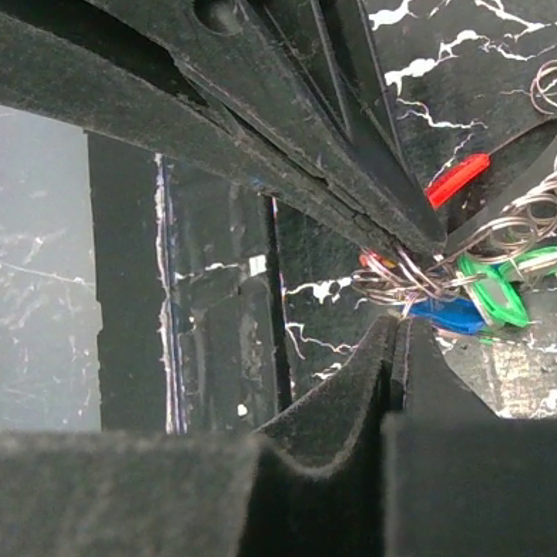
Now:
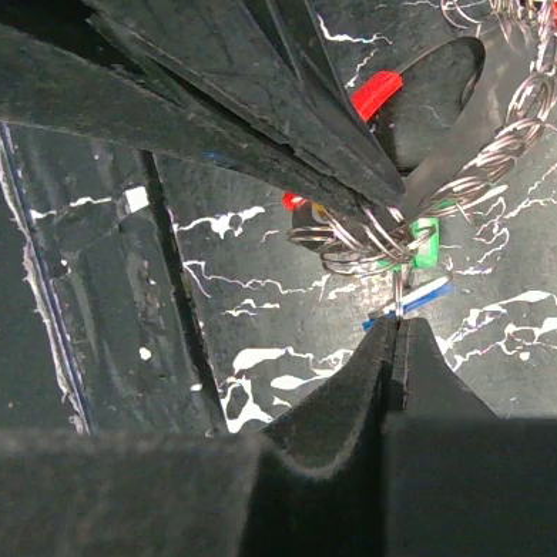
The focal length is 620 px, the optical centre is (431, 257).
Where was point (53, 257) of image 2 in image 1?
[184, 313]
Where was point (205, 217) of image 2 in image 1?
[309, 282]
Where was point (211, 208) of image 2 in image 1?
[315, 275]
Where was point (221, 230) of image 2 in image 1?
[321, 295]
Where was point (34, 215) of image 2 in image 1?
[177, 276]
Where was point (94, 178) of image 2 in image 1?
[227, 247]
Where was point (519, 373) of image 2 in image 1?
out of view
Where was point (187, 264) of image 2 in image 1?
[288, 326]
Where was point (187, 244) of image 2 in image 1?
[291, 307]
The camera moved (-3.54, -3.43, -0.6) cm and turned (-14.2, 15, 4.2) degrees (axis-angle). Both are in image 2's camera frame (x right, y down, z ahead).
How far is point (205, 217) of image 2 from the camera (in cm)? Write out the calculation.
Same point in image 1: (309, 282)
Lens distortion: small
Without the rotation = (309, 282) rotated by (14.2, -15, -4.2) degrees = (118, 137)
Parallax in x = 118 - 205 = -87 px
Pixels from centre = 118 - 431 = -313 px
Depth = (focal length · move right - pixels from centre · move ahead) / parallax = (620 · (-3.54) - (-313) · (-0.6)) / (-87) = (-2194.8 - 187.8) / (-87) = -2382.6 / (-87) = 27.4 cm
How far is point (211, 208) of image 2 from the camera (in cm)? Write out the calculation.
Same point in image 1: (315, 275)
Lens distortion: small
Without the rotation = (315, 275) rotated by (14.2, -15, -4.2) degrees = (124, 129)
Parallax in x = 124 - 211 = -87 px
Pixels from centre = 124 - 431 = -307 px
Depth = (focal length · move right - pixels from centre · move ahead) / parallax = (620 · (-3.54) - (-307) · (-0.6)) / (-87) = (-2194.8 - 184.2) / (-87) = -2379 / (-87) = 27.3 cm
